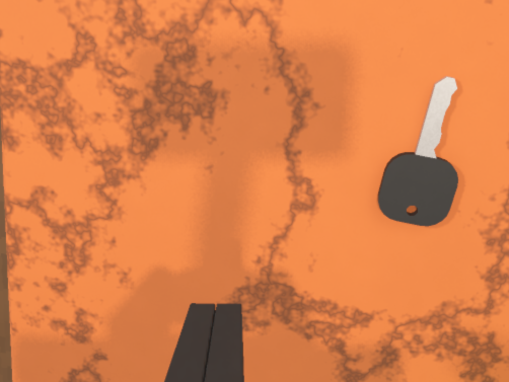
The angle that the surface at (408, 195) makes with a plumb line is 90 deg.
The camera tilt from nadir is 23 deg.
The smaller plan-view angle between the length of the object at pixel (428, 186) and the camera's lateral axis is 80 deg.
